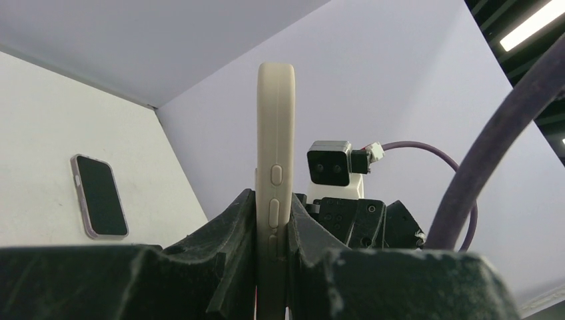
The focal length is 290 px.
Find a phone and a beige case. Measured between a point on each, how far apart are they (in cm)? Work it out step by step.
Phone: at (94, 183), depth ≈ 47.7 cm
Beige case: at (275, 81), depth ≈ 8.8 cm
Offset across the image ≈ 31.4 cm
Depth offset = 47.7 - 8.8 = 38.9 cm
Straight-line distance = √(offset across the image² + depth offset²) = √(31.4² + 38.9²) = 50.0 cm
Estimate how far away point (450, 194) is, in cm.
8.7
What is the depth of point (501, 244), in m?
0.768
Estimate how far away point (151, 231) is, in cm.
56.1
